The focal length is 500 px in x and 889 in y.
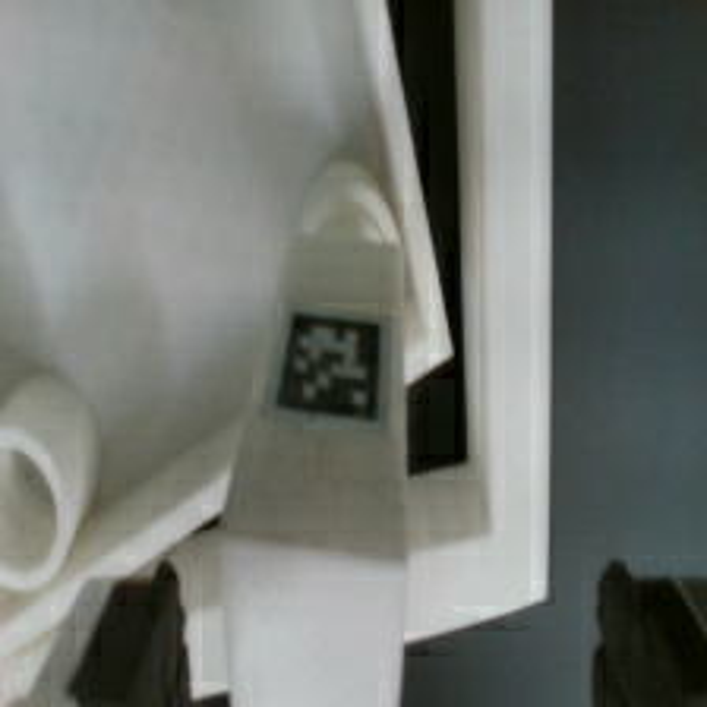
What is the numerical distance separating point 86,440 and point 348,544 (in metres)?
0.13

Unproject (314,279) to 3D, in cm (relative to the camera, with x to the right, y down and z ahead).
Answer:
(-1.1, -1.0, 12.6)

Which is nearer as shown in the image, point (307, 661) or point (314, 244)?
point (307, 661)

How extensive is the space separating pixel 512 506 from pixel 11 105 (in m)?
0.18

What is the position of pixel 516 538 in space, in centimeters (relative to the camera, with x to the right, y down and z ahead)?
(5.5, 3.8, 17.5)

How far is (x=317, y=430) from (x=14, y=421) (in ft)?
0.40

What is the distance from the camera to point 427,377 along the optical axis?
190 mm

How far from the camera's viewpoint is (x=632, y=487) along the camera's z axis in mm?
208

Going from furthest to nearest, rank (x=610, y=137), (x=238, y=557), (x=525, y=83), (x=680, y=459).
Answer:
(x=680, y=459) > (x=610, y=137) > (x=525, y=83) > (x=238, y=557)

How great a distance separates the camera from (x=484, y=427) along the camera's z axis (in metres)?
0.17

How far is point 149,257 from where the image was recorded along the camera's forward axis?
17.3 centimetres

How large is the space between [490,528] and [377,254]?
76 mm

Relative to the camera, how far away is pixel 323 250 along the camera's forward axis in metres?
0.13

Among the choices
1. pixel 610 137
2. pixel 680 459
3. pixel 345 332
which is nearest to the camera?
pixel 345 332

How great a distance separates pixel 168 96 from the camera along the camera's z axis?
0.16m

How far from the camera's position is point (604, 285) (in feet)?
0.62

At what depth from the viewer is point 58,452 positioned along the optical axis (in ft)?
0.54

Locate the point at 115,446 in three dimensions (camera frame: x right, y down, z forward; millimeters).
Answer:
(-91, 21, 186)

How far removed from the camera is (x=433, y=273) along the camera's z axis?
0.16 meters

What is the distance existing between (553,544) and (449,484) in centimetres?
6.3

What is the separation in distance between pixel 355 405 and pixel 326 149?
82 millimetres

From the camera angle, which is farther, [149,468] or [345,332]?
[149,468]

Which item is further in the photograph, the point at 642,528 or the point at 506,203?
the point at 642,528
